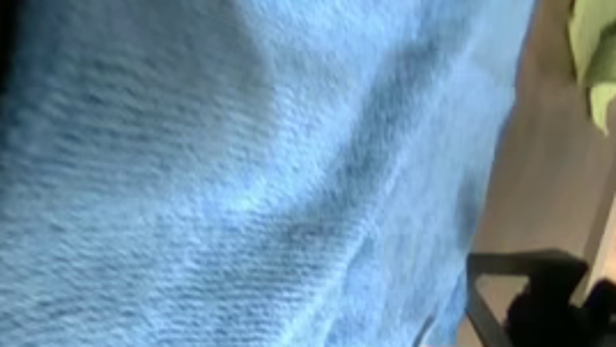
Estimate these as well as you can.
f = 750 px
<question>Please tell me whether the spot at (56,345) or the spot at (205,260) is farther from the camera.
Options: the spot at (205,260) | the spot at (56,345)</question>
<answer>the spot at (205,260)</answer>
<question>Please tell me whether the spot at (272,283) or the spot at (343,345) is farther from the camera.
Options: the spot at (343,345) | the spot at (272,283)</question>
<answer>the spot at (343,345)</answer>
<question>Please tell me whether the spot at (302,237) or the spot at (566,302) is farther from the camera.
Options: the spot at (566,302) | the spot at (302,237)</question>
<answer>the spot at (566,302)</answer>
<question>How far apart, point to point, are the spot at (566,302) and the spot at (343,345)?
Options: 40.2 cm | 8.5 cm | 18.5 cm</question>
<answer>18.5 cm</answer>
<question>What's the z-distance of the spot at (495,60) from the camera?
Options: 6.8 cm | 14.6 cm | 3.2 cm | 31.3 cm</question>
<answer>31.3 cm</answer>
